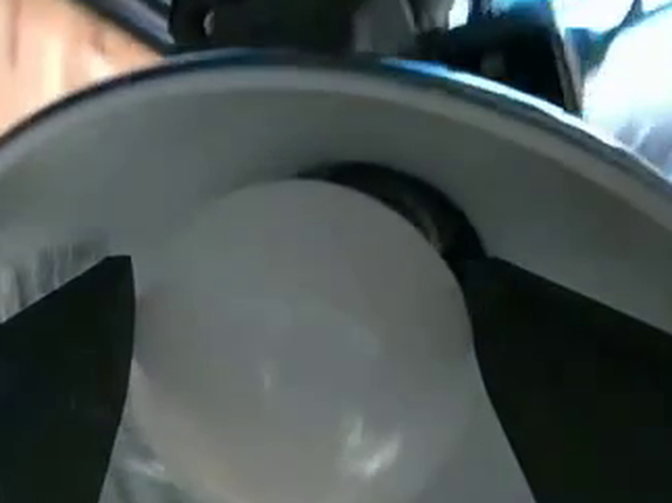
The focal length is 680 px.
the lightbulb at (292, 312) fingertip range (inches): 0.2
